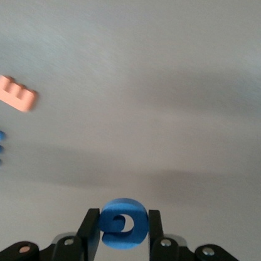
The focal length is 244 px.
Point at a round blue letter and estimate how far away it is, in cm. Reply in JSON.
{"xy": [123, 223], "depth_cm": 15.0}
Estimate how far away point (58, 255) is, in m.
0.106
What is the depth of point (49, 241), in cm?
25.6
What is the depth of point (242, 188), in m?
0.227
